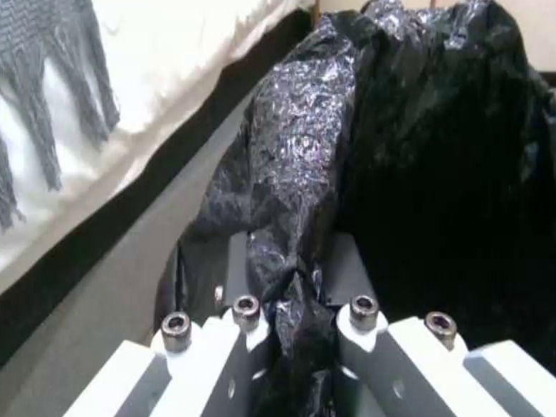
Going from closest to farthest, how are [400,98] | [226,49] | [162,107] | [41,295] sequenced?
[400,98], [41,295], [162,107], [226,49]

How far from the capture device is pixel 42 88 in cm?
32.1

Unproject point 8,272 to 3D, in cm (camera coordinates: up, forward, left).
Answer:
(-4.7, 32.2, 26.4)

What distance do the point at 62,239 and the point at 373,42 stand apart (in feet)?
1.330

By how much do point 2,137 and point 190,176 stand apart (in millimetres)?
403

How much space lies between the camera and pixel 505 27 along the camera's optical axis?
0.555 feet

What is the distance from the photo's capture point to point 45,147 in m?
0.320

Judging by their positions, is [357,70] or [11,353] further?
[11,353]

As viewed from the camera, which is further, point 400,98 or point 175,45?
point 175,45

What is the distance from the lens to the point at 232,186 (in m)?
0.150

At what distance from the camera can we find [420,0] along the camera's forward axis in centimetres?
117.1

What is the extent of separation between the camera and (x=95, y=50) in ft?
1.225

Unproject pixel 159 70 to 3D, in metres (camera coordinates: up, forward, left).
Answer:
(0.148, 0.491, 0.169)

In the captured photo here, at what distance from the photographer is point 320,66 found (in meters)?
0.142

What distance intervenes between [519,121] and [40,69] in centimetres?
37.8

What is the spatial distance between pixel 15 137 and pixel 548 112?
38.5cm

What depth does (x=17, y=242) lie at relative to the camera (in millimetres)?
304

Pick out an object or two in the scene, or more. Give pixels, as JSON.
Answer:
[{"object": "bunched liner", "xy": [296, 297]}]
